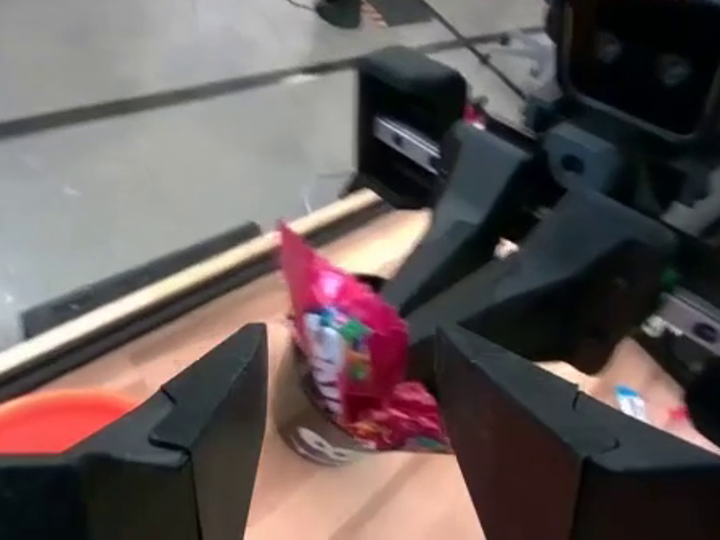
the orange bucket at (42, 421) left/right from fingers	Left 15.9 cm.
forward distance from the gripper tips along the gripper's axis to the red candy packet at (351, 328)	1.3 cm.
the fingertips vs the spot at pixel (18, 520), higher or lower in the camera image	Higher.
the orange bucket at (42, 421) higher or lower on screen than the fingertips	Lower.
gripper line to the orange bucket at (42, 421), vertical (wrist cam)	Down 13.1 cm.
